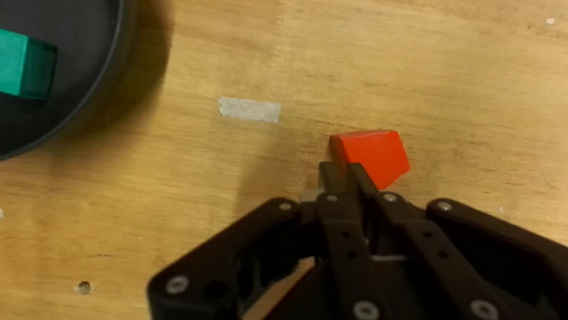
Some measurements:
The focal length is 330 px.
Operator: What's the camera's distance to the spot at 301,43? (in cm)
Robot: 21.4 centimeters
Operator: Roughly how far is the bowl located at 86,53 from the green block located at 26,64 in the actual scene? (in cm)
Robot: 3.3 centimeters
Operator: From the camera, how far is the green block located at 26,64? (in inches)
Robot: 7.2 inches
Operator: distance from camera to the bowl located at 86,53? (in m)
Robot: 0.205 meters
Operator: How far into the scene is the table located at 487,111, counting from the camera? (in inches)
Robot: 8.8 inches
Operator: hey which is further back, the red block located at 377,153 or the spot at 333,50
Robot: the spot at 333,50
